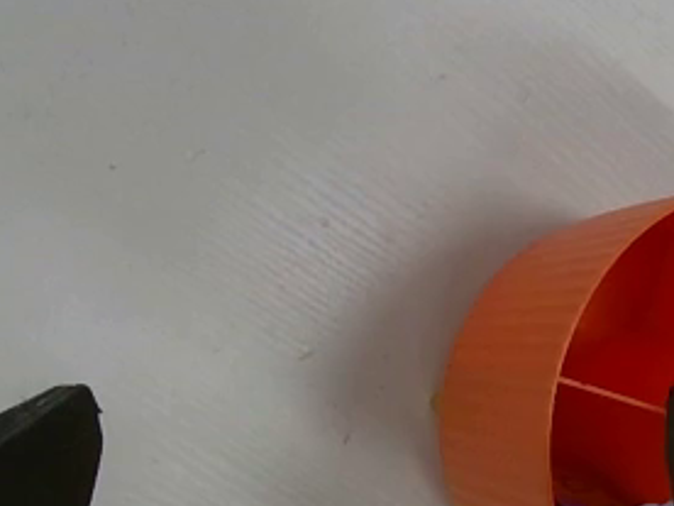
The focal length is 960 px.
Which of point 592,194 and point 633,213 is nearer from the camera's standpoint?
point 633,213

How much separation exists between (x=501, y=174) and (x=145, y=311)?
0.443ft

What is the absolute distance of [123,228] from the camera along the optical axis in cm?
30.4

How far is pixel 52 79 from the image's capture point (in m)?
0.301

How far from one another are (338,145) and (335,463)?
0.351ft

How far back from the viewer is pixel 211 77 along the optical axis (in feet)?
1.036

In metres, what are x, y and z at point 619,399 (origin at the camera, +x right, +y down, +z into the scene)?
(0.076, 0.039, 0.251)

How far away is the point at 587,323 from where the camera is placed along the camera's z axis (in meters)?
0.337

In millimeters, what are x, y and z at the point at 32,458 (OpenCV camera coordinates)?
(-41, 28, 130)

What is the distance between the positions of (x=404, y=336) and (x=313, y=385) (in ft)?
0.119

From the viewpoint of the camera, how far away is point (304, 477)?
31.5 centimetres

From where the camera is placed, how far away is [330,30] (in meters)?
0.330

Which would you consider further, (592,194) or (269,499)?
(592,194)

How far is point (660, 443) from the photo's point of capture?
0.255 m

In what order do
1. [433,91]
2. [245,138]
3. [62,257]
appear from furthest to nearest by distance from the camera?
1. [433,91]
2. [245,138]
3. [62,257]

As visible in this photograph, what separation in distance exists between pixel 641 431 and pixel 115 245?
0.549 feet

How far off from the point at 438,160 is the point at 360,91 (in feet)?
0.119

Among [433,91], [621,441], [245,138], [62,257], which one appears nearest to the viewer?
[621,441]

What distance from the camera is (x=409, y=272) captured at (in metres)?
0.332

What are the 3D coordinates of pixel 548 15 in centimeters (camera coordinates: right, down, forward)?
(7.9, -8.8, 35.6)

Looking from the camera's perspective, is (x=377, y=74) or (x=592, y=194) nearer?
(x=377, y=74)

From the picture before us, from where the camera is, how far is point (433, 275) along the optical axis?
1.098ft
